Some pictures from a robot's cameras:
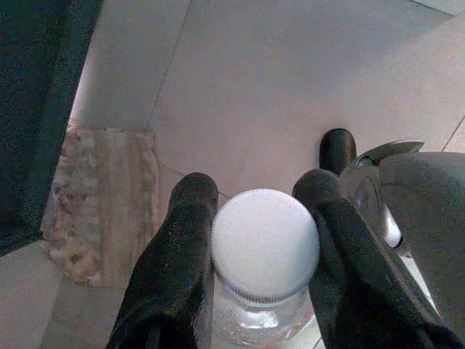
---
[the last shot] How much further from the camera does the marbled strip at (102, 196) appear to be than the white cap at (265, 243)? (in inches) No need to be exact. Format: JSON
{"value_in": 24}
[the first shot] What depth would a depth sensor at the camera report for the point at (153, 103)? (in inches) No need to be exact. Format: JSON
{"value_in": 25}
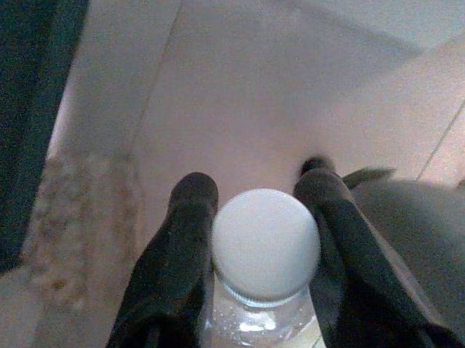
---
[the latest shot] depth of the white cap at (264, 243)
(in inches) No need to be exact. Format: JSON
{"value_in": 3}
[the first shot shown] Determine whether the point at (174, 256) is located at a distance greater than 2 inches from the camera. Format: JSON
{"value": true}
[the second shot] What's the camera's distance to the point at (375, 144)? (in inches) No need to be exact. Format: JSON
{"value_in": 23}
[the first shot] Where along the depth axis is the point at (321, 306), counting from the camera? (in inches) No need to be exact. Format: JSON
{"value_in": 3}
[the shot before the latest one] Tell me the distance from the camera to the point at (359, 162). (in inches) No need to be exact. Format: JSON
{"value_in": 12}
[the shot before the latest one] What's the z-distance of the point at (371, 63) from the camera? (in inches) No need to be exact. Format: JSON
{"value_in": 22}
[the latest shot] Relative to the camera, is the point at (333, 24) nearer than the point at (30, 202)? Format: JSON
{"value": true}
